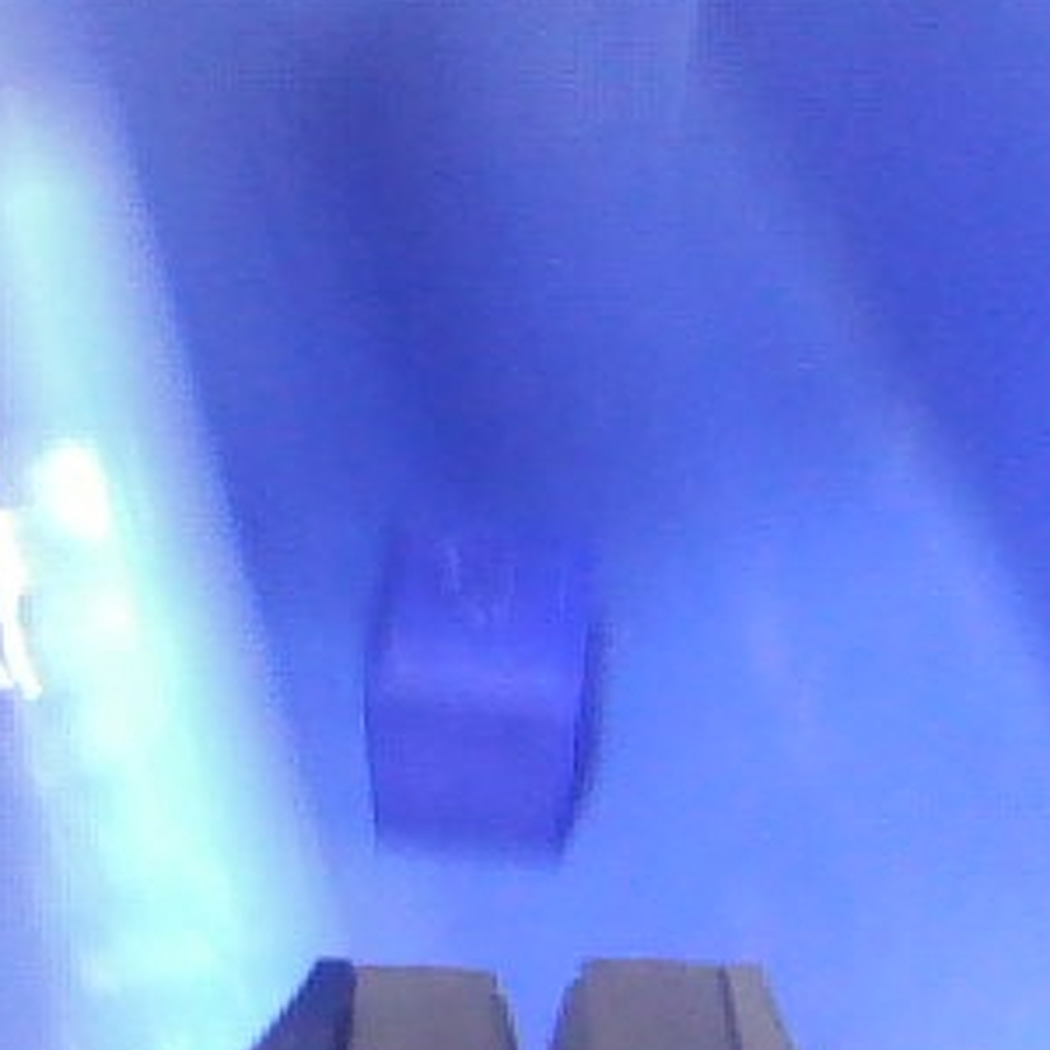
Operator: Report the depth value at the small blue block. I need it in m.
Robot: Around 0.344 m.
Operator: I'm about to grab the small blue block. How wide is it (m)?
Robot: Around 0.045 m.
